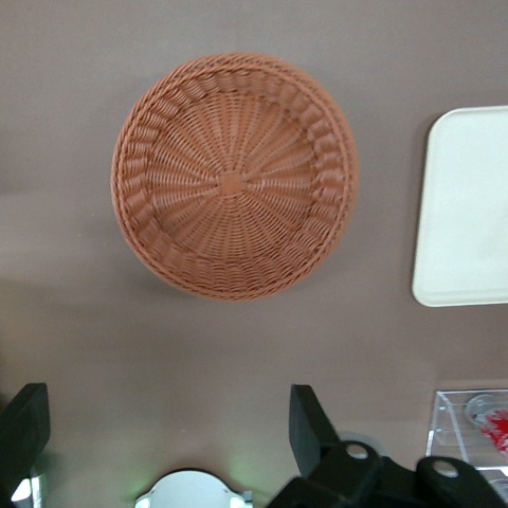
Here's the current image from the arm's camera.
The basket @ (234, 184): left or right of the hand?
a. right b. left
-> a
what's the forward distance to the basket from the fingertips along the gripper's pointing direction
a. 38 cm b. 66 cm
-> a
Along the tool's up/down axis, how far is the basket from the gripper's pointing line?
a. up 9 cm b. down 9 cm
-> a
